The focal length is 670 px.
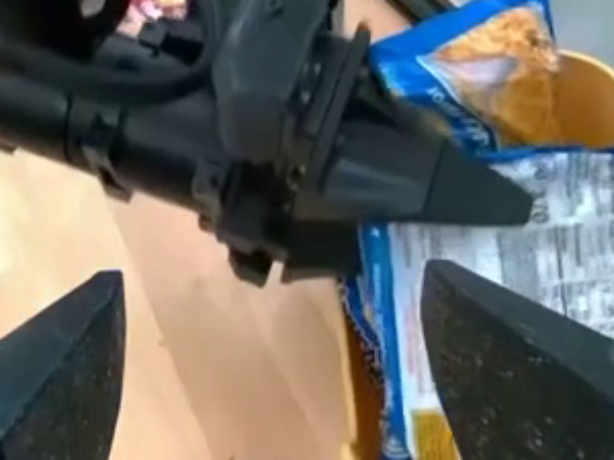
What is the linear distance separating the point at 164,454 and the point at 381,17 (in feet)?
1.091

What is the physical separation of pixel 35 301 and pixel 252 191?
20.9 cm

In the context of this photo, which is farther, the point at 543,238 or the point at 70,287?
the point at 70,287

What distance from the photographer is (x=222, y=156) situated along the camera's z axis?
9.08 inches

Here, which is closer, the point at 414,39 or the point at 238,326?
the point at 414,39

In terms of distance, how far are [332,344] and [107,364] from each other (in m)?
0.271

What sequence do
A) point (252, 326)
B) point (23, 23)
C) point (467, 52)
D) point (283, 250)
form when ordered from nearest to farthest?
point (23, 23) < point (283, 250) < point (467, 52) < point (252, 326)

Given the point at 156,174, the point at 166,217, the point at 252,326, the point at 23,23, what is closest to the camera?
the point at 23,23

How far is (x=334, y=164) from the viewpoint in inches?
8.28

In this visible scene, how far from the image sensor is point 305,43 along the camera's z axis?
17.1 centimetres

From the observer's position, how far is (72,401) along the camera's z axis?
0.073 meters

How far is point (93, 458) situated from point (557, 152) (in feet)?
0.671

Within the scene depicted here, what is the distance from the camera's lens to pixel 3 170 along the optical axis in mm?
453

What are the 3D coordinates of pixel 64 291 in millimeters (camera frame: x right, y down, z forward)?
(-147, 38, 390)

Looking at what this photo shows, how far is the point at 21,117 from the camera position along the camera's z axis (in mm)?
238

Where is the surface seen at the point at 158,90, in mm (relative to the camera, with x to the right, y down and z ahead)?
(-52, -48, 225)

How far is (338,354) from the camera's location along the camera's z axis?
350 millimetres

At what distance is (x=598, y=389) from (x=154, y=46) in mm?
204

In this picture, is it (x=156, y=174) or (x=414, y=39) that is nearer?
(x=156, y=174)

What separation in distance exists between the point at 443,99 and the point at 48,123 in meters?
0.175

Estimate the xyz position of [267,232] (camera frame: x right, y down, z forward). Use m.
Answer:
(-0.017, 0.001, 0.269)

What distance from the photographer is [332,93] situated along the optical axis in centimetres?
20.3

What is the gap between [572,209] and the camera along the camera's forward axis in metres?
0.247
